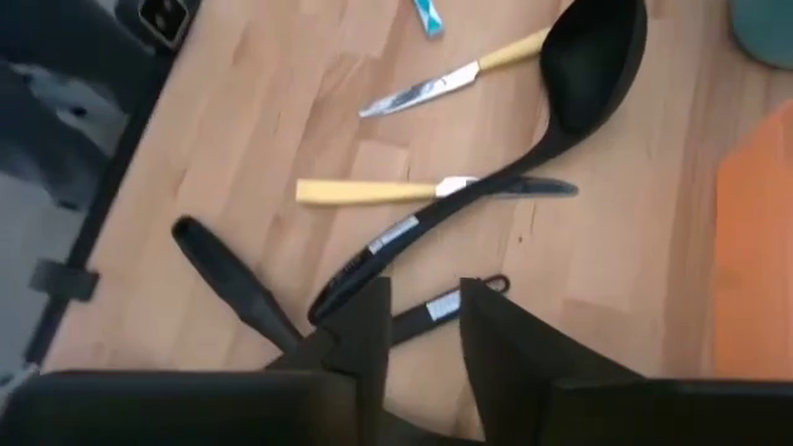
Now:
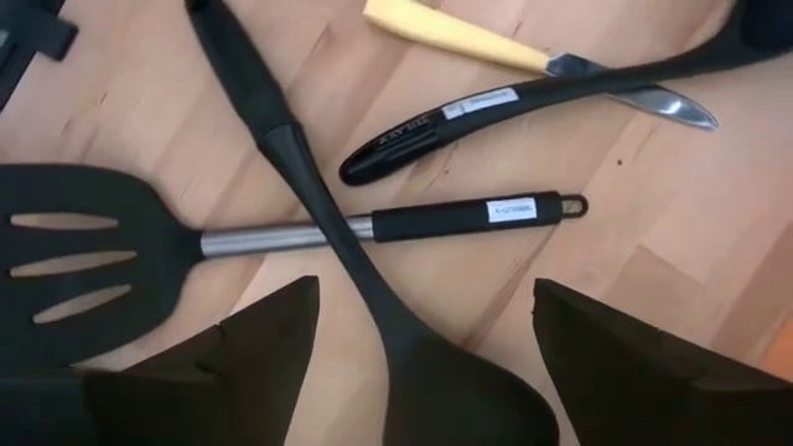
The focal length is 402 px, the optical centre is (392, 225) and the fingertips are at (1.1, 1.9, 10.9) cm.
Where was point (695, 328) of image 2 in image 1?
[643, 351]
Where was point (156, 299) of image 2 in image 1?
out of view
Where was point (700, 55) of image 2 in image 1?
[538, 149]
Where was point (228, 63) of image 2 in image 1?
[208, 264]
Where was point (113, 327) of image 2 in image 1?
out of view
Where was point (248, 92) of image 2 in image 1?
[226, 280]
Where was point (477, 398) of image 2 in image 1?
out of view
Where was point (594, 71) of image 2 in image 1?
[470, 182]
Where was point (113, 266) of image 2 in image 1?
out of view
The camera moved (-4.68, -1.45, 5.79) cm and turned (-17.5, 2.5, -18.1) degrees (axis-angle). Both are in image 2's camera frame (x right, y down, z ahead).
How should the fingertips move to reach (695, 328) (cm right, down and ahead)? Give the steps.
Match in image 1: (643, 351)
Lens distortion: small
Without the rotation = (643, 351) rotated by (17.5, -2.5, 18.1) degrees = (575, 286)
Disparity in x = 575 - 695 = -120 px
Pixels from centre = 575 - 392 = 183 px
Depth = (focal length * move right - pixels from centre * move ahead) / disparity = (402 * (-4.68) - 183 * 5.79) / (-120) = (-1881.36 - 1059.57) / (-120) = -2940.93 / (-120) = 24.5 cm
Right of the camera ≈ 18.8 cm
Down from the camera ≈ 6.4 cm
From the fingertips = (right, down, depth) - fingertips = (18.8, 6.4, 24.5) - (1.1, 1.9, 10.9) = (17.7, 4.5, 13.6) cm
Would the fingertips close on that exact spot? no
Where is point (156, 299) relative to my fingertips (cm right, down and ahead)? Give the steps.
Match in image 1: out of view, so can't triangulate
Estimated depth ≈ 24.6 cm
Right of the camera ≈ -14.6 cm
Down from the camera ≈ 4.6 cm
From the fingertips = (right, down, depth) - fingertips = (-14.6, 4.6, 24.6) - (1.1, 1.9, 10.9) = (-15.7, 2.7, 13.7) cm
Would the fingertips close on that exact spot? no
